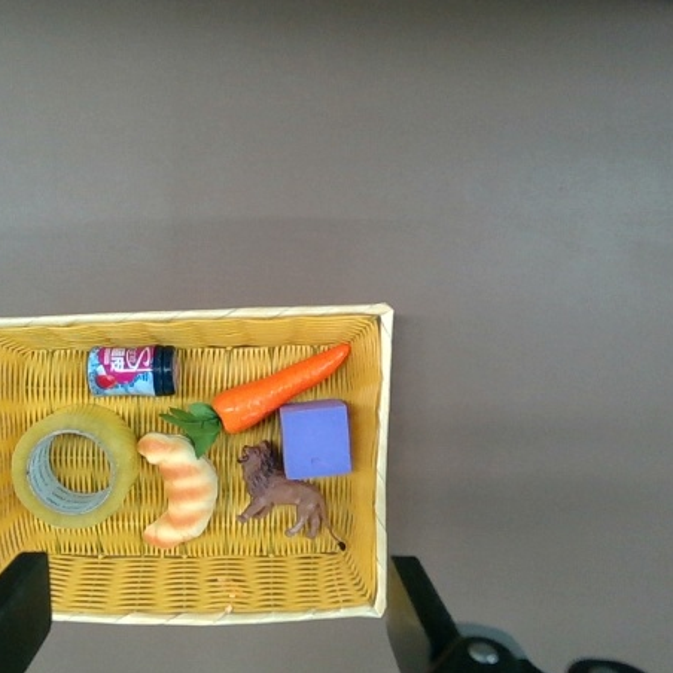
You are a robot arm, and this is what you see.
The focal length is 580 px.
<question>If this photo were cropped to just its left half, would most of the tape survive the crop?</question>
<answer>yes</answer>
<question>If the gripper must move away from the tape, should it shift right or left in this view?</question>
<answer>right</answer>
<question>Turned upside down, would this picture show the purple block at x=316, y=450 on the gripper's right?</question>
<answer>no</answer>
